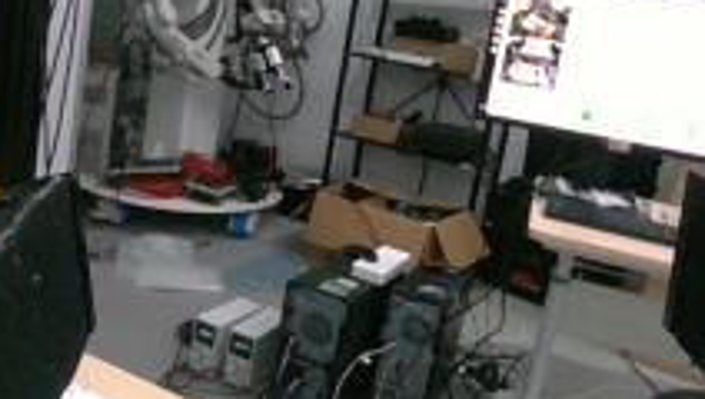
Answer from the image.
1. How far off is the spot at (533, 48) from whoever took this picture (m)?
~1.75 meters
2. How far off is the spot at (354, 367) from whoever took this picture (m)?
~1.78 meters
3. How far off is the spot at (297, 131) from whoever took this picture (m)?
~3.70 meters
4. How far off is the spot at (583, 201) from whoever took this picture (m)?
~1.69 meters
